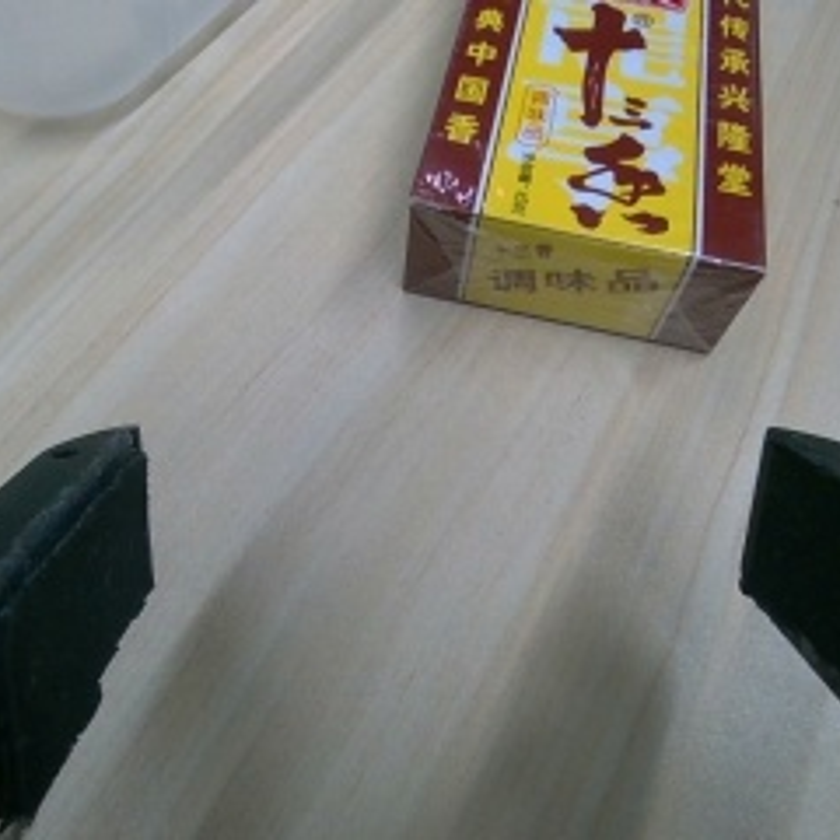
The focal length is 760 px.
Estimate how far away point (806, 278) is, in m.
0.151
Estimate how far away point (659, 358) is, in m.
0.141
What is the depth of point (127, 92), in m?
0.170
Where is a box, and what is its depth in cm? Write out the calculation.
Location: (586, 222)
Opposite edges: (418, 175), (761, 175)
Size in the image = 761 - 418 = 343 px
Physical size ≈ 6.0 cm
Distance from the camera = focal length * physical size / size in the image = 760 * 6.0 / 343 = 13.3 cm
